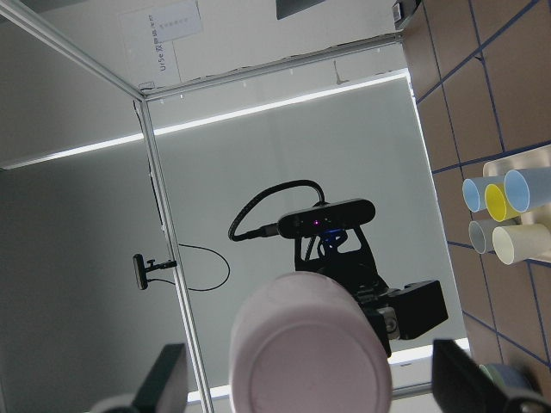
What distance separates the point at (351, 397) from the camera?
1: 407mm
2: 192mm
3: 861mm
2
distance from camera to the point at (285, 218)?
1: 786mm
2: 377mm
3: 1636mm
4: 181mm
2
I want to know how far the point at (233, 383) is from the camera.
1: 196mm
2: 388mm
1
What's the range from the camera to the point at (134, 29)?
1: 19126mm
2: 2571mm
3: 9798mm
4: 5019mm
2
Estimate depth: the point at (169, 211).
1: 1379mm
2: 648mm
1
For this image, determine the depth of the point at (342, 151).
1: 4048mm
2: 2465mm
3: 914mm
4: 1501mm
2
